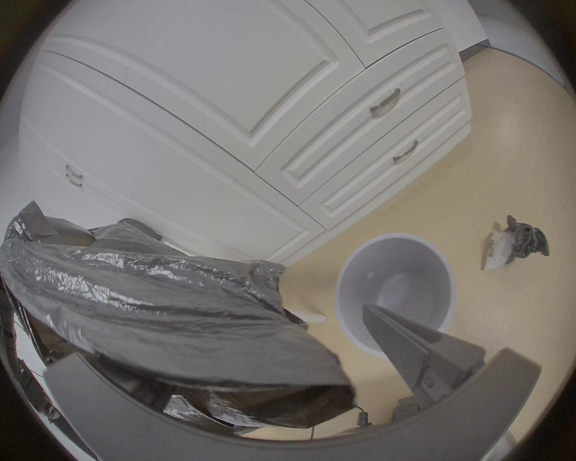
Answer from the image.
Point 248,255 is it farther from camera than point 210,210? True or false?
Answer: true
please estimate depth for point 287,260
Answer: 75.2 cm
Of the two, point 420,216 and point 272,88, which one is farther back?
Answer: point 420,216
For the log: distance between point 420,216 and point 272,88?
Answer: 58.5 cm
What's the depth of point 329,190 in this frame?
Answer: 48.8 cm
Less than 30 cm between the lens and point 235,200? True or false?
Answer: false
